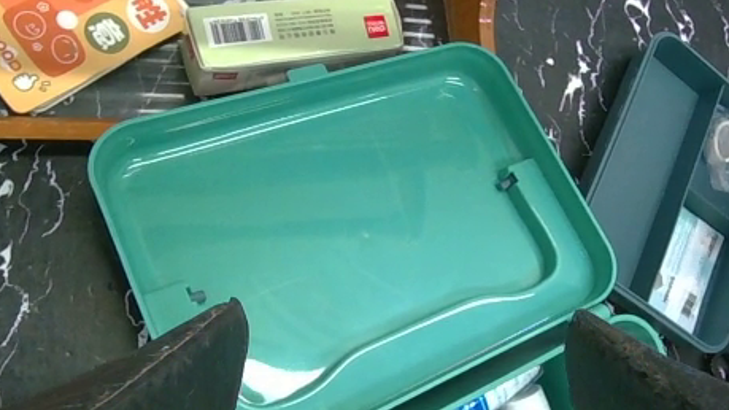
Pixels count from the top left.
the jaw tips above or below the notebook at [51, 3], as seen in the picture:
below
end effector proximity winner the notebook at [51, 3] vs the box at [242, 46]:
box
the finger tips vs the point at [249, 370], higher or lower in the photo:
higher
